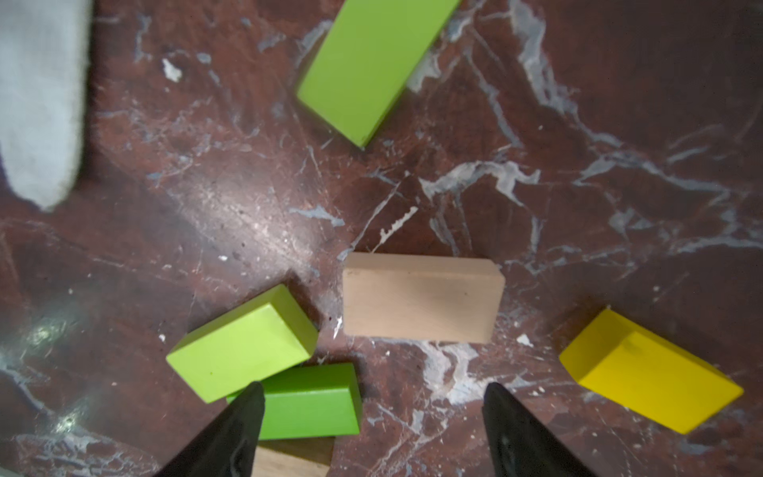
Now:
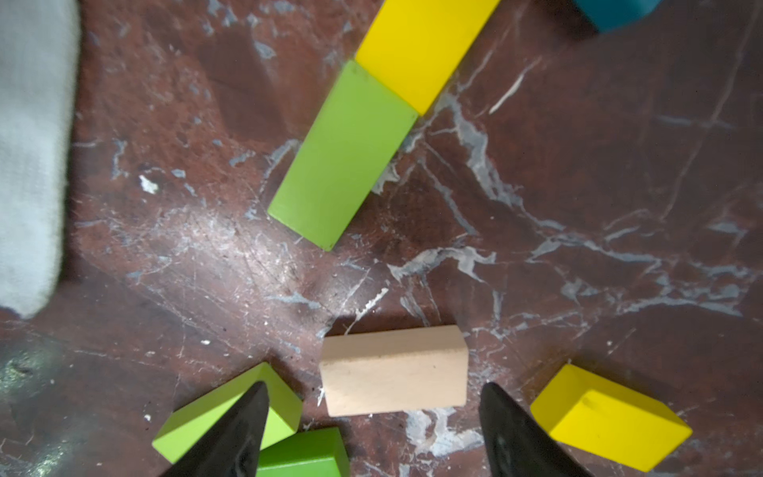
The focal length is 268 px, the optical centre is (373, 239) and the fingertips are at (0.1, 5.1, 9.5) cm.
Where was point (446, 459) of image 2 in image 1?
[463, 408]
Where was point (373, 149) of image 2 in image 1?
[414, 23]
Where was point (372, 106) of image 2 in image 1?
out of view
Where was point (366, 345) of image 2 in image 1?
[393, 262]
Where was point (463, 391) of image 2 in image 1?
[489, 332]
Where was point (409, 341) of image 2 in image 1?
[438, 264]
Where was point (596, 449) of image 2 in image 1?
[629, 403]
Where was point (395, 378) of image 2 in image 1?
[421, 301]
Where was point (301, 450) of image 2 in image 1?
[314, 380]
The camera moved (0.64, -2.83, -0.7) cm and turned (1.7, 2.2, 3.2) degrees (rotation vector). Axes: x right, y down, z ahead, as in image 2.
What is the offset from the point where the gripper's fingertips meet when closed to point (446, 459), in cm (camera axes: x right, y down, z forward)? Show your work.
Same point in image 1: (463, 408)
Lens distortion: small, but non-square pixels can throw off triangulation
Estimated depth: about 14.8 cm
Right of the camera: about 4.1 cm
Down from the camera: about 11.3 cm
From the fingertips = (right, down, depth) - fingertips = (4.1, 11.3, 14.8) - (0.1, 5.1, 9.5) = (4.0, 6.2, 5.3) cm
Between the fingers? no
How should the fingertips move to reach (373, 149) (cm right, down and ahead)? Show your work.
Same point in image 1: (414, 23)
Lens distortion: small
Without the rotation = (414, 23) rotated by (-1.7, -2.2, -3.2) degrees = (391, 35)
Parallax in y = 35 - 149 = -114 px
Pixels from centre = 35 - 239 = -204 px
Depth = (focal length * move down - pixels from centre * move ahead) / parallax = (268 * (-2.83) - (-204) * (-0.7)) / (-114) = (-758.44 - 142.8) / (-114) = -901.24 / (-114) = 7.9 cm
Right of the camera: about 0.0 cm
Down from the camera: about -2.5 cm
From the fingertips = (right, down, depth) - fingertips = (0.0, -2.5, 7.9) - (0.1, 5.1, 9.5) = (-0.1, -7.6, -1.6) cm
Between the fingers? no
